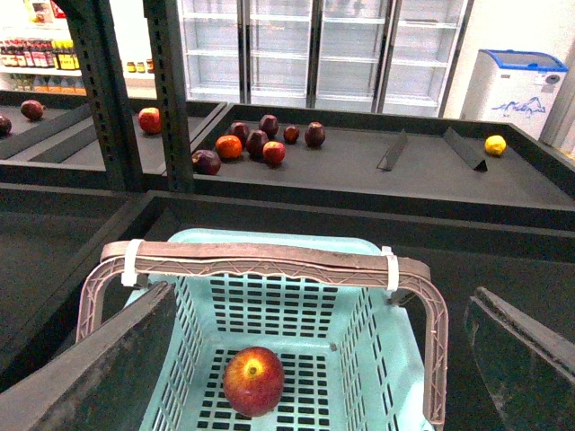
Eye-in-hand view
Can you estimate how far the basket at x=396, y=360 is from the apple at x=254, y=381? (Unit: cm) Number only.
18.1
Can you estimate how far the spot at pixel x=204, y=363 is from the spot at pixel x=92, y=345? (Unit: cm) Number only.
49.0
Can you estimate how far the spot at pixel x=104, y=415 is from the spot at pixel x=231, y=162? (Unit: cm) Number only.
116.0
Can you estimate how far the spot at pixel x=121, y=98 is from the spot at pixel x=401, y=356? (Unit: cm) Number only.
73.6
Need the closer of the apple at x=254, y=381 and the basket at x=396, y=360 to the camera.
basket
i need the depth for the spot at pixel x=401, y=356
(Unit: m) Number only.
0.325
